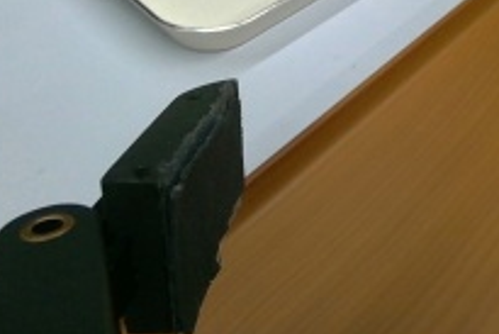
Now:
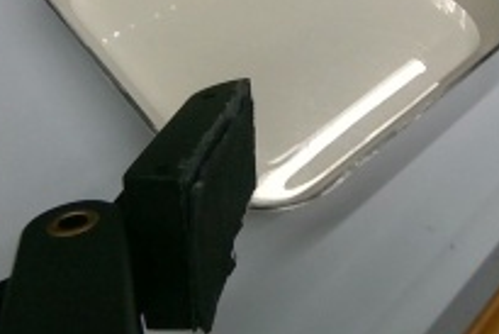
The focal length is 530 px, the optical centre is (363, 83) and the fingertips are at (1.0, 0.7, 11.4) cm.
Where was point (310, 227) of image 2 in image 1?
[245, 55]
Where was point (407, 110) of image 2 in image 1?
out of view
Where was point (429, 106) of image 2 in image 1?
out of view
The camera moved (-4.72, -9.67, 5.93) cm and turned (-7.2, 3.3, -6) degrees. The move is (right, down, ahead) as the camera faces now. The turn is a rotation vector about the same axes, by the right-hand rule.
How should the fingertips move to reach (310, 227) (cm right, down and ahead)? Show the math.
In image 1: (245, 55)
Lens distortion: small
Corrected for the turn = (245, 55) rotated by (7.2, -3.3, 6) degrees = (218, -28)
Shift in y = -28 − 227 = -255 px
Pixels from centre = -28 − 83 = -111 px
Depth = (focal length × move down − pixels from centre × move ahead) ÷ shift = (530 × (-9.67) − (-111) × 5.93) ÷ (-255) = (-5125.1 − (-658.23)) ÷ (-255) = -4466.87 ÷ (-255) = 17.5 cm
Right of the camera = (x − centre x) × depth ÷ focal length = (310 − 363) × 17.5 ÷ 530 = -1.8 cm
Down from the camera = (y − centre y) × depth ÷ focal length = (227 − 83) × 17.5 ÷ 530 = 4.8 cm
From the fingertips = (right, down, depth) − fingertips = (-1.8, 4.8, 17.5) − (1.0, 0.7, 11.4) = (-2.8, 4.1, 6.1) cm
Between the fingers? no
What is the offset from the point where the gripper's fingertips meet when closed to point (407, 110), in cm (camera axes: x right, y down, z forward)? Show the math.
In image 1: out of view, so can't triangulate
Depth by eye ≈ 19.4 cm
Right of the camera = (x − centre x) × depth ÷ focal length = (407 − 363) × 19.4 ÷ 530 = 1.6 cm
Down from the camera = (y − centre y) × depth ÷ focal length = (110 − 83) × 19.4 ÷ 530 = 1.0 cm
From the fingertips = (right, down, depth) − fingertips = (1.6, 1.0, 19.4) − (1.0, 0.7, 11.4) = (0.6, 0.3, 8.0) cm
Between the fingers? no
